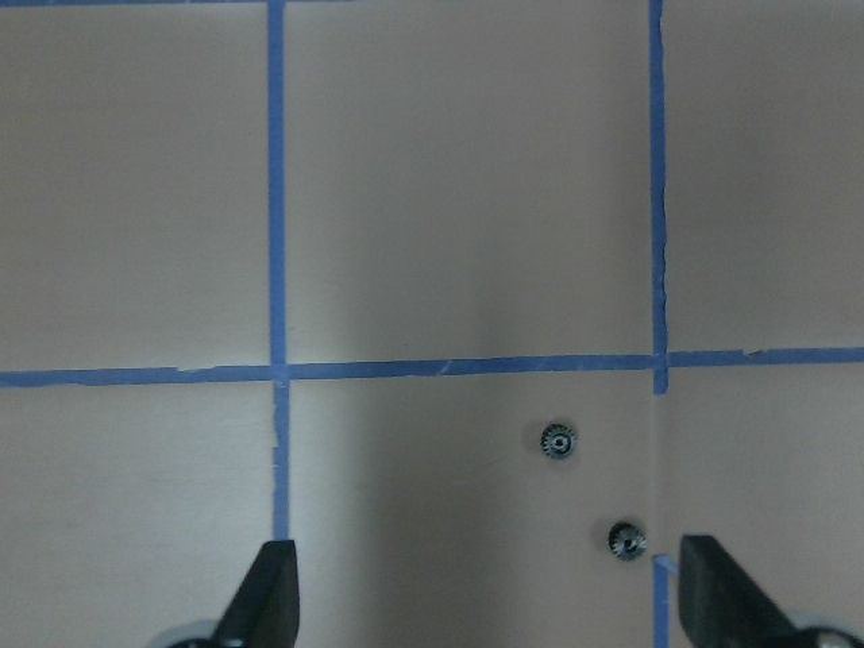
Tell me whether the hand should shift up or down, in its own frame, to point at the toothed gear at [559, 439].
down
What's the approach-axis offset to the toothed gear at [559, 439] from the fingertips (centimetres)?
23.3
